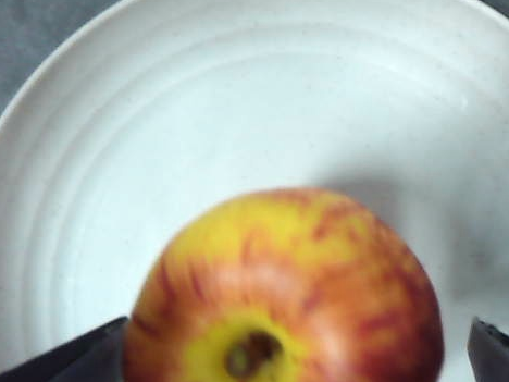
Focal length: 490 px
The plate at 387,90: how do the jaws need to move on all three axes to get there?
0.9 in to the right / 2.4 in up / 1.4 in forward
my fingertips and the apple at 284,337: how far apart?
roughly 1.6 in
